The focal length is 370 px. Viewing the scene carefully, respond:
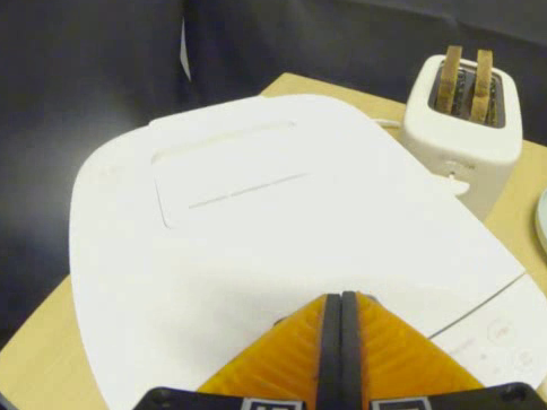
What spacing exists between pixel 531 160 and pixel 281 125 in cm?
53.2

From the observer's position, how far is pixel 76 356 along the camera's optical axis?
1.211ft

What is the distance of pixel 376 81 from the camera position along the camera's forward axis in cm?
74.4

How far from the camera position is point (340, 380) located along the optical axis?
0.301 ft

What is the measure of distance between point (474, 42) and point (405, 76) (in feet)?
0.59

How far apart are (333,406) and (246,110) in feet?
0.87

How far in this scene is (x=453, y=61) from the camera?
0.40 m

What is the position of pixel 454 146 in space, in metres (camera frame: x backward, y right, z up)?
(-0.340, 0.190, 0.066)

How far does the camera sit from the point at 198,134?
0.920ft

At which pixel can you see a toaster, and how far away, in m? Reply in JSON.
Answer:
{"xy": [463, 128], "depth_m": 0.348}

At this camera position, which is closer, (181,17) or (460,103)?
(460,103)

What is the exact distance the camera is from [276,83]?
0.78m

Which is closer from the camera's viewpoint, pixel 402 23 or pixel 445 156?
pixel 445 156

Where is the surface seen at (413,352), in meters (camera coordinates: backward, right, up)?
(-0.102, 0.042, -0.056)

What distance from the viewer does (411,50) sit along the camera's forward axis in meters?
0.64

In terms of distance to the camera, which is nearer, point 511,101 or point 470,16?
point 511,101

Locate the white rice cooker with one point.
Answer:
[288,241]

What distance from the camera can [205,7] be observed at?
0.81 metres
